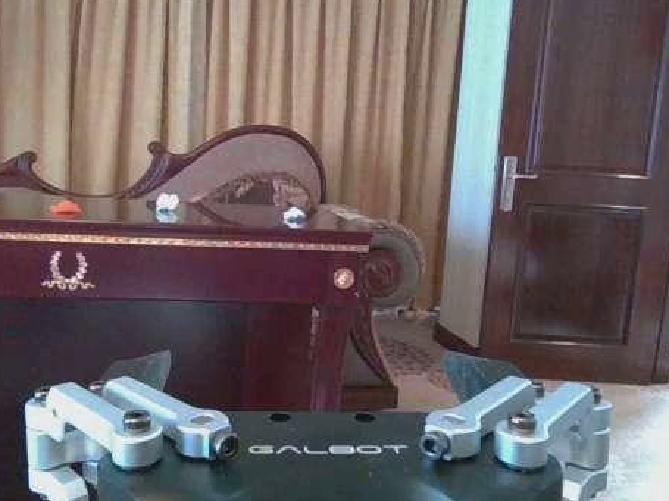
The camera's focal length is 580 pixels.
Q1. Is the camera more than 7.6 feet away from the surface at (96, 351)?
[a] Yes
[b] No
A1. b

Q2. Does the camera see the surface at (413, 116) at a greater distance than the surface at (656, 184)?
[a] Yes
[b] No
A2. a

Q3. Please estimate how far the surface at (413, 116) lies from the surface at (597, 94).
[a] 3.7 feet
[b] 1.8 feet
A3. a

